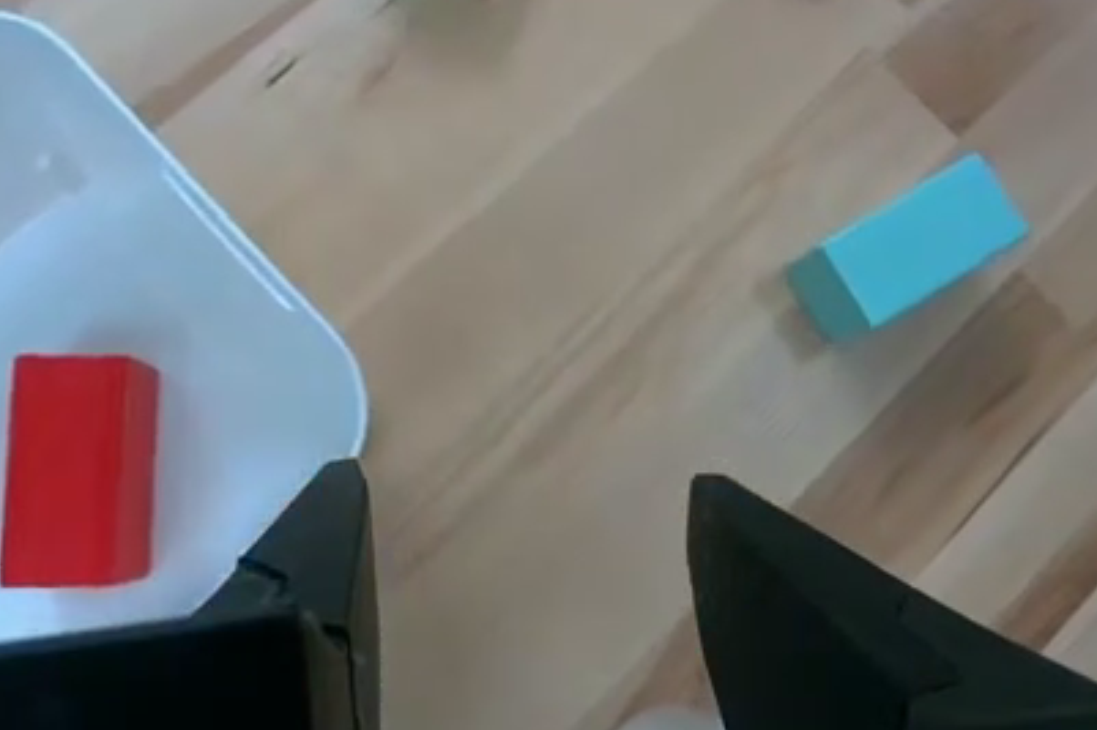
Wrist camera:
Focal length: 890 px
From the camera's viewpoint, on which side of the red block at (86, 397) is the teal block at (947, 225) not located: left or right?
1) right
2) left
2) left

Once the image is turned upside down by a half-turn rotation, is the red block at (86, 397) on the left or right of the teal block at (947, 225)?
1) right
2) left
1) right

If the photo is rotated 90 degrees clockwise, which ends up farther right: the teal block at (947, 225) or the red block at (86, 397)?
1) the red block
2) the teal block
2) the teal block

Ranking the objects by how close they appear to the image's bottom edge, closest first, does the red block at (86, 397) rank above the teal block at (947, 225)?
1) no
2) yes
2) yes

